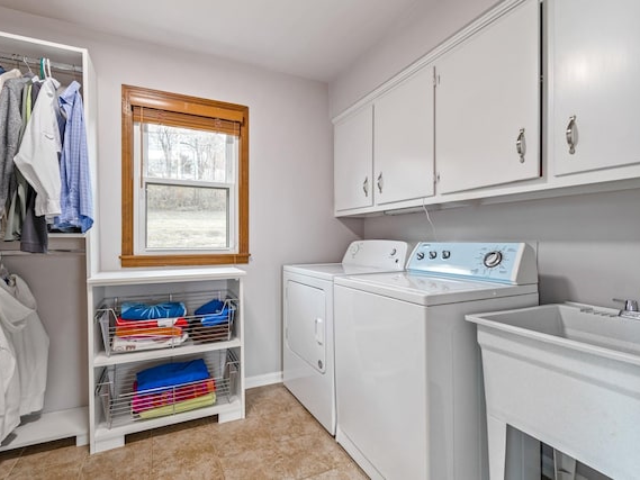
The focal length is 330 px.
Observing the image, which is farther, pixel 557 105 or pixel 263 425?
pixel 263 425

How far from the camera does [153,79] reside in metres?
2.19

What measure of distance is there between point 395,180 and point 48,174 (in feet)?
6.05

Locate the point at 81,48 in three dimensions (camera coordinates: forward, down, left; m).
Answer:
(1.86, -1.11, 1.39)

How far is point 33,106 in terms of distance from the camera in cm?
156

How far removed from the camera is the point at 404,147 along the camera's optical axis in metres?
2.01

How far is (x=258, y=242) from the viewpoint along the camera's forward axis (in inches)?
99.2

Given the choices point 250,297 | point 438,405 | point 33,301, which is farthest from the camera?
point 250,297

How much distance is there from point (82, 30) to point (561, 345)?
114 inches

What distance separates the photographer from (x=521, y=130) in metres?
1.37

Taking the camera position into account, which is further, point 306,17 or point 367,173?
point 367,173

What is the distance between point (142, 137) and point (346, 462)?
2345mm

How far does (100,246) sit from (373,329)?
5.85 ft

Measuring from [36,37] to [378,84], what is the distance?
2106mm

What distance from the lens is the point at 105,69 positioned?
2.06m

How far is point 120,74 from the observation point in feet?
6.89

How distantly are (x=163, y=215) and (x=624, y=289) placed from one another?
2544 mm

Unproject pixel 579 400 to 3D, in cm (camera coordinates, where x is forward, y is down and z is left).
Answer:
(97, 46, -74)

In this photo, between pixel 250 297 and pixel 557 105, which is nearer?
pixel 557 105

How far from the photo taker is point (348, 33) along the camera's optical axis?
2130 millimetres

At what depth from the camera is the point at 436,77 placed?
1764mm

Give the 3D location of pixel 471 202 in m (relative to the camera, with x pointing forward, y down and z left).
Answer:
(1.81, -0.20, -0.82)

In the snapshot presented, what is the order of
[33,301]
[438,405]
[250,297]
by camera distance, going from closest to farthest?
1. [438,405]
2. [33,301]
3. [250,297]
